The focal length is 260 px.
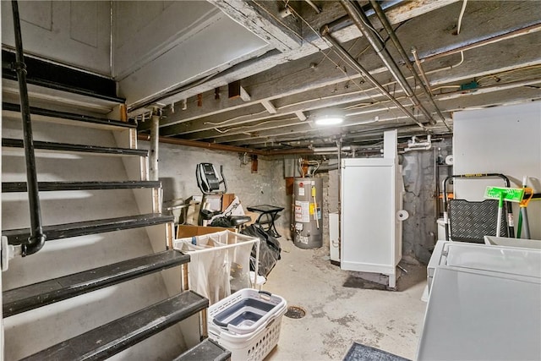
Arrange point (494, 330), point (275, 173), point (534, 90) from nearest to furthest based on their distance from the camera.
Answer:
1. point (494, 330)
2. point (534, 90)
3. point (275, 173)

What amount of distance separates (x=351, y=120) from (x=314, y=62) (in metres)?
1.49

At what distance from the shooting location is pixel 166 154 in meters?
4.12

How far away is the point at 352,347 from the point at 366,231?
1.45m

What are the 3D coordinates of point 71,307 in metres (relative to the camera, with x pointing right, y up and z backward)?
(-0.97, -0.62, -1.25)

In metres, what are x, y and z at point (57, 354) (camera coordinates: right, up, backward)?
(-0.82, -0.67, -0.99)

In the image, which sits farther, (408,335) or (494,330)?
(408,335)

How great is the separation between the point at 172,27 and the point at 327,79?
3.59 ft

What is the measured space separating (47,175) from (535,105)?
382cm

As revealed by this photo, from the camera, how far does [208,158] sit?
479 cm

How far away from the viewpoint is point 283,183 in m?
6.08

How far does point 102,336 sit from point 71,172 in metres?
1.06

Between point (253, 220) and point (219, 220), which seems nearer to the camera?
point (219, 220)

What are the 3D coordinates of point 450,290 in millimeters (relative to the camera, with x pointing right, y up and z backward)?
(699, -428, -997)

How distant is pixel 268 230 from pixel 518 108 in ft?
13.9

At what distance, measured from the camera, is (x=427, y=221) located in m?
4.22

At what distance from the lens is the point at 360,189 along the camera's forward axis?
3330mm

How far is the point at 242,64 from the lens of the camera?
4.68ft

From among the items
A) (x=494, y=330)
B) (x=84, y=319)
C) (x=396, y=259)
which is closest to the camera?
(x=494, y=330)

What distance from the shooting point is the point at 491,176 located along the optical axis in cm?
244

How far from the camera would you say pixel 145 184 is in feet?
5.11

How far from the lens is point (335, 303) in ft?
9.73

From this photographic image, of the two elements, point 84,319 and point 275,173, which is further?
point 275,173
